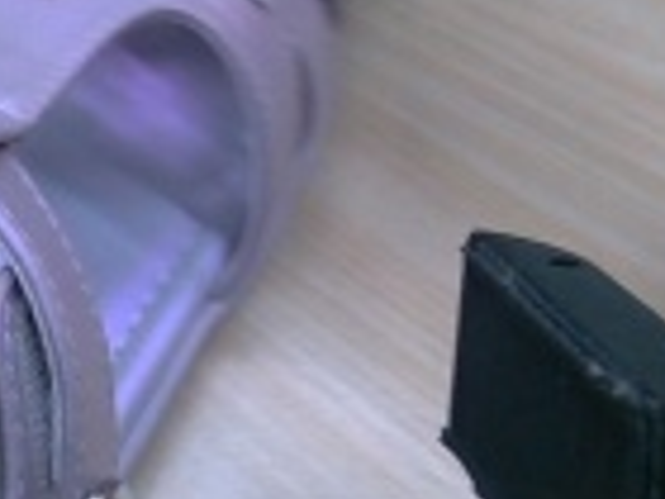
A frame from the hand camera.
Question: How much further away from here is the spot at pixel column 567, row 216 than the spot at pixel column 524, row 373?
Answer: about 8.8 centimetres

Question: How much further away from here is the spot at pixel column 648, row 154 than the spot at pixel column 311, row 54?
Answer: about 3.0 centimetres

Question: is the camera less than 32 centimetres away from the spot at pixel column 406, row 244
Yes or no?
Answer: yes

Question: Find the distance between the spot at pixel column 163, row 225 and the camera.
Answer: about 15.7 centimetres

